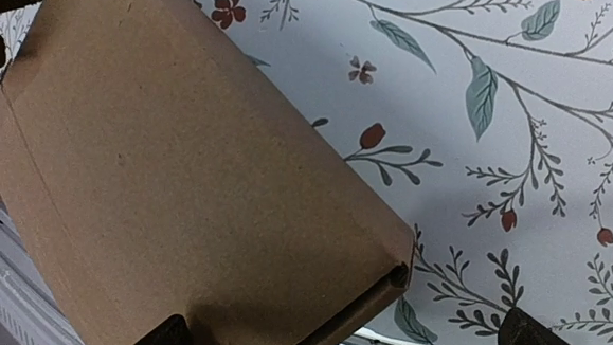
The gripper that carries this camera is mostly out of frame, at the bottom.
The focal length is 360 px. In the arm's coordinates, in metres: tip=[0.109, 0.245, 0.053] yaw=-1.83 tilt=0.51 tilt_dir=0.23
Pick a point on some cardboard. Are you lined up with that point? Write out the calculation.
Cardboard: at (167, 187)
Spot straight below the gripper: (344, 337)
Gap right in the picture ≈ -0.050 m
Gap up in the picture ≈ 0.043 m
Picture right, in the arm's axes = (cos(yaw), sin(yaw)) = (cos(-1.83), sin(-1.83)) = (-0.256, -0.967)
Picture up, in the arm's axes = (-sin(yaw), cos(yaw)) = (0.967, -0.256)
Move = gap right × picture right + gap up × picture up = -0.050 × (-0.256, -0.967) + 0.043 × (0.967, -0.256) = (0.054, 0.037) m
New position = tip + move = (0.109, 0.245) + (0.054, 0.037) = (0.163, 0.282) m
Distance to move = √(0.054² + 0.037²) = 0.065 m
Lined up (within 0.02 m)? 0.065 ≥ 0.02, so no
